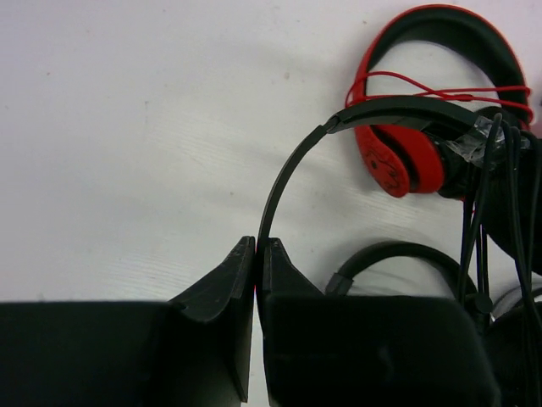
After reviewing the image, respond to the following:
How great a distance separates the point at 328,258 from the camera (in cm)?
34.5

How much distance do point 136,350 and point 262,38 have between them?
0.353m

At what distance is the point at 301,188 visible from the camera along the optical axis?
0.341 meters

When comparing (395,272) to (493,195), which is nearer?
(493,195)

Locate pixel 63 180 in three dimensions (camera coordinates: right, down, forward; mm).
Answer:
(-210, -28, 328)

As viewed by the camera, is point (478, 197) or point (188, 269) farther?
point (188, 269)

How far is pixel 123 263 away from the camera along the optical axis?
0.334 meters

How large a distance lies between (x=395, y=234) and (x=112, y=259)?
0.965 ft

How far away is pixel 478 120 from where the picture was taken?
132 millimetres

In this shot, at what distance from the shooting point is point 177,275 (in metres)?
0.337

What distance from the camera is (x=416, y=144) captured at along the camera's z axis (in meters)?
0.263

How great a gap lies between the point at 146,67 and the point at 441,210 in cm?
33.9

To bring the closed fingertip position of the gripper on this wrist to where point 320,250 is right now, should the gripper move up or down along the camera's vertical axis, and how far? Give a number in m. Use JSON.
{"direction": "down", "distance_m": 0.028}

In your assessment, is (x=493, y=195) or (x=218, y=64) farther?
(x=218, y=64)

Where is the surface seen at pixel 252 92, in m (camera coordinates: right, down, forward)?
(-0.021, -0.116, 0.335)

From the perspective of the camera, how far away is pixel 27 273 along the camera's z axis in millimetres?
330

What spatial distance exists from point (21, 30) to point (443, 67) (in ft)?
1.396

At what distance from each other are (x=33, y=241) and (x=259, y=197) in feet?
0.759

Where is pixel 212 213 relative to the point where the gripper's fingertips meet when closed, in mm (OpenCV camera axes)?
(-56, -11, 188)

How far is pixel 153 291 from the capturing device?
337 mm

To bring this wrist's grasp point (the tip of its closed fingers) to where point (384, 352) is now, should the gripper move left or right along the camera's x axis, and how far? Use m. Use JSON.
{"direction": "right", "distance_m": 0.016}

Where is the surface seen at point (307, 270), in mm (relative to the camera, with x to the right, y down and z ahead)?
(36, 66, 344)

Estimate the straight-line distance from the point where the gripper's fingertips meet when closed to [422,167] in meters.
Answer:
0.180

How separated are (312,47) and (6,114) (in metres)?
0.312

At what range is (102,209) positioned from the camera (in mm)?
331
